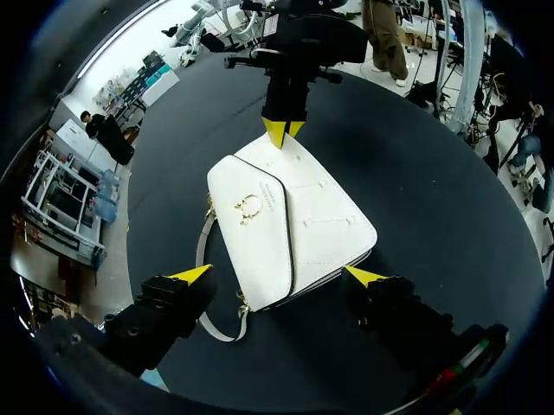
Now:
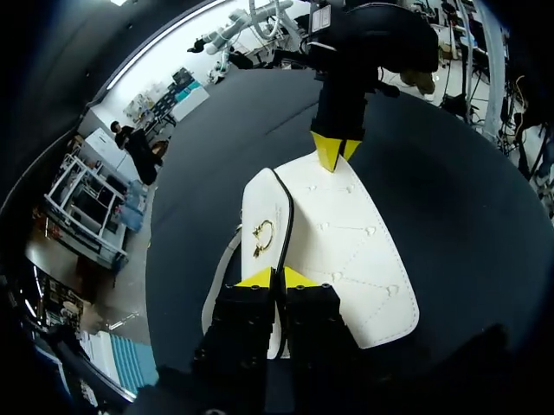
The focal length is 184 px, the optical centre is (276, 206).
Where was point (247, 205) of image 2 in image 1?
[213, 181]
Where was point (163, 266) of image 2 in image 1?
[142, 247]
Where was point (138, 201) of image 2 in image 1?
[111, 191]
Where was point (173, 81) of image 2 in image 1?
[143, 65]
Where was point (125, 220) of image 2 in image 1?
[100, 212]
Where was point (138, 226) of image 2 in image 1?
[113, 217]
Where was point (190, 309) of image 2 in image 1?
hidden
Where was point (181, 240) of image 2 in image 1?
[157, 221]
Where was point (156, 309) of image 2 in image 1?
[140, 289]
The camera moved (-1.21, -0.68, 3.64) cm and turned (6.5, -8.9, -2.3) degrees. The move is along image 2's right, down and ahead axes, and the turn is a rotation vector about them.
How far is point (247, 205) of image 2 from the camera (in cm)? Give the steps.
In image 1: (213, 181)
Lens distortion: small
With the camera's turn undone = (213, 181) rotated by (-6.5, 8.9, 2.3) degrees = (245, 201)
Disparity in y = 201 − 205 = -4 px, too small to triangulate
Depth ≈ 21.9 cm
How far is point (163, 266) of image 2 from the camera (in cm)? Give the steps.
In image 1: (142, 247)
Lens distortion: too large to triangulate
Depth ≈ 31.8 cm
